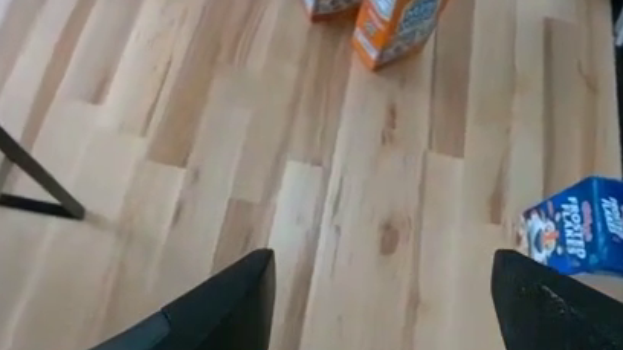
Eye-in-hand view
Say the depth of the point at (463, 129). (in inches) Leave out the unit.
20

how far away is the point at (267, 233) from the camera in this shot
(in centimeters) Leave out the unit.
45

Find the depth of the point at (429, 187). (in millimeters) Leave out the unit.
489

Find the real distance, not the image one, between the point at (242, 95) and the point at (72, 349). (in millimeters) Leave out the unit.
268

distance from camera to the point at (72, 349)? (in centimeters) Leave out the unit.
40

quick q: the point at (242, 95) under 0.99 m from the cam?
yes

